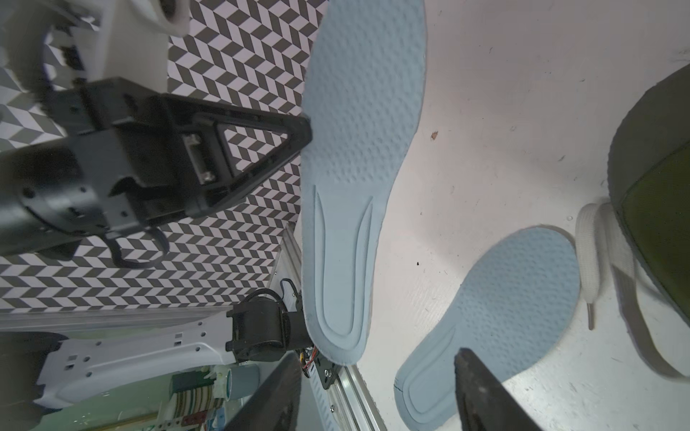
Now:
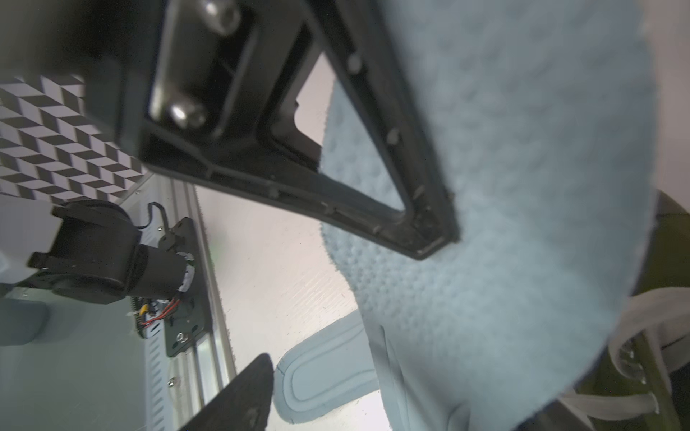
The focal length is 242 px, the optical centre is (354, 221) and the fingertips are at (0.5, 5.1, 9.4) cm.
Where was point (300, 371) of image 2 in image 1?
[413, 385]
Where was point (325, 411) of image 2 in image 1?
[442, 421]
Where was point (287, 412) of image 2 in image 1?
[413, 425]
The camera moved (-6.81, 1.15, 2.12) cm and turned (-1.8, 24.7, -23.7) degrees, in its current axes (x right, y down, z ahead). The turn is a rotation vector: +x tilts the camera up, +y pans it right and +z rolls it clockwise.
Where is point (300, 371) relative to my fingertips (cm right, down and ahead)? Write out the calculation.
Same point in image 1: (413, 385)
Lens distortion: small, but non-square pixels can throw off triangulation
Depth ≈ 24.6 cm
Right of the camera ≈ -5.6 cm
Down from the camera ≈ 14.2 cm
From the fingertips = (right, down, depth) − fingertips = (-5.6, 14.2, 24.6) − (0.5, 5.1, 9.4) = (-6.1, 9.1, 15.2) cm
Between the fingers? no
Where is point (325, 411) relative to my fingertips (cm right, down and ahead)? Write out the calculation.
Same point in image 1: (442, 421)
Lens distortion: small, but non-square pixels can throw off triangulation
Depth ≈ 22.5 cm
Right of the camera ≈ -2.8 cm
Down from the camera ≈ 16.5 cm
From the fingertips = (right, down, depth) − fingertips = (-2.8, 16.5, 22.5) − (0.5, 5.1, 9.4) = (-3.3, 11.4, 13.1) cm
Between the fingers? no
